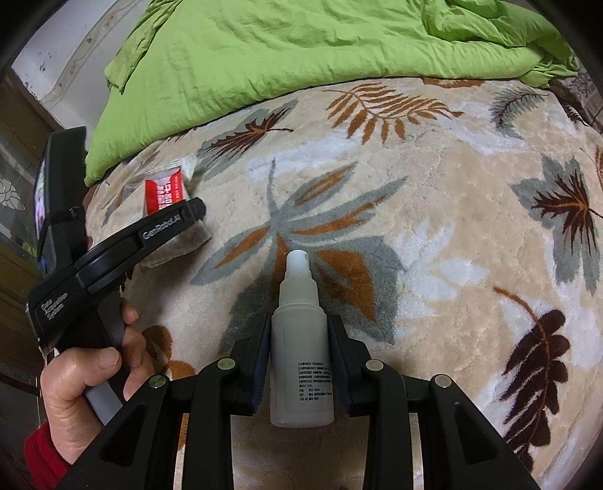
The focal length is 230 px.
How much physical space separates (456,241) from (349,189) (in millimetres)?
83

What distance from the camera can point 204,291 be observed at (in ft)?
0.541

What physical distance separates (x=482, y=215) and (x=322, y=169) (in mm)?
127

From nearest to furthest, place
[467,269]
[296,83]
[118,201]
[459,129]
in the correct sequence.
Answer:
1. [467,269]
2. [459,129]
3. [296,83]
4. [118,201]

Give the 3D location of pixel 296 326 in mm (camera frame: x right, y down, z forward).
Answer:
(-1, 30, 105)

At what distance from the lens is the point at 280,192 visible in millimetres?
181

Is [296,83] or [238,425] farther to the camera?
[296,83]

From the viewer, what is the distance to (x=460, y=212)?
11.8 cm

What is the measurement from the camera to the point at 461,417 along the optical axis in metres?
0.048

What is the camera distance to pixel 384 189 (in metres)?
0.148

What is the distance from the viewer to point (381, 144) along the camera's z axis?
0.550 feet

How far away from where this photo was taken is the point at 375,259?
0.130 meters

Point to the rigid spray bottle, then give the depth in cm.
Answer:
(300, 339), 10.1 cm

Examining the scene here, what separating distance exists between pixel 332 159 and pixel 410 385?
0.172 m

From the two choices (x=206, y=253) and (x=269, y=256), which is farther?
(x=206, y=253)

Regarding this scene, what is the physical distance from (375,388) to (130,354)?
5.52 inches

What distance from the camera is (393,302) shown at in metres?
0.115

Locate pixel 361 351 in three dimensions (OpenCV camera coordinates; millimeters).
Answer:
(26, 37, 87)
